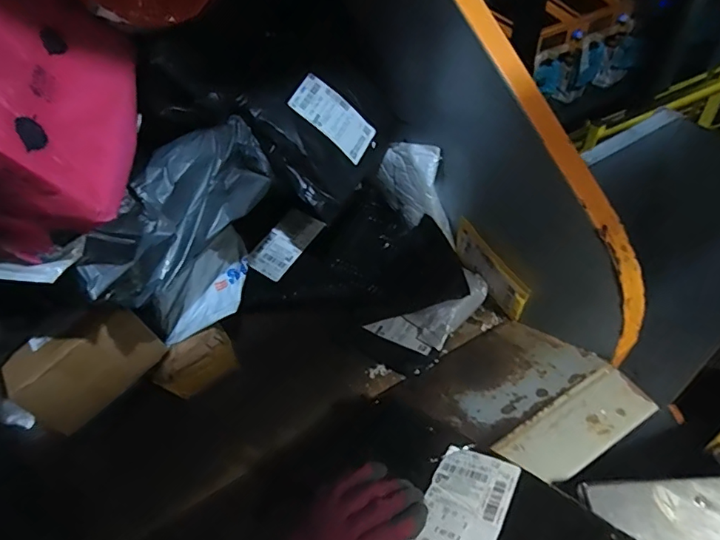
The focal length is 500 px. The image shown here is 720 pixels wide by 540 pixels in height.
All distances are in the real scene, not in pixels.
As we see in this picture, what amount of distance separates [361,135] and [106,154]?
371 mm

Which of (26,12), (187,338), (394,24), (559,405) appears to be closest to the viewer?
(26,12)

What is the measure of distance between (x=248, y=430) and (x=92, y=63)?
468mm

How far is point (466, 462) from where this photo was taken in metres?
0.507

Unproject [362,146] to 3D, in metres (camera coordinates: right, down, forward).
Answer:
(0.003, -0.181, 0.734)

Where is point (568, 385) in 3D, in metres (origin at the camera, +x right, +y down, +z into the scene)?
(0.249, 0.138, 0.599)

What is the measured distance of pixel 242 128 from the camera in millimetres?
663

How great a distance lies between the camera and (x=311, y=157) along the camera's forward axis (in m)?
0.661

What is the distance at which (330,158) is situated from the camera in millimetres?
691

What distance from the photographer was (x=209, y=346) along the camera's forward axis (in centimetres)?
67.8

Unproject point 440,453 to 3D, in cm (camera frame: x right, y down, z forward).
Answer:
(8.4, 19.1, 52.4)

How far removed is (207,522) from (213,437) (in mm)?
109

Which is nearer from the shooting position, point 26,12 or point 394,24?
point 26,12

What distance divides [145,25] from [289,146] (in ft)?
0.683

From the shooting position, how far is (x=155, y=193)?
0.565 meters

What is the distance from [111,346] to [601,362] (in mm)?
602

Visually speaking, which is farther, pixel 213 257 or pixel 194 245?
pixel 213 257

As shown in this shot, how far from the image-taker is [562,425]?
565mm

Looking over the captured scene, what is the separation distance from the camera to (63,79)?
464 millimetres

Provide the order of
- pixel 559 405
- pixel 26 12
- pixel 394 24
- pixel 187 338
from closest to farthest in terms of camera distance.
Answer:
1. pixel 26 12
2. pixel 559 405
3. pixel 187 338
4. pixel 394 24

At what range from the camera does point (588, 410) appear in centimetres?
57.6

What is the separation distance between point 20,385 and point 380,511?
424 millimetres

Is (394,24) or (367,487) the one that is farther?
(394,24)
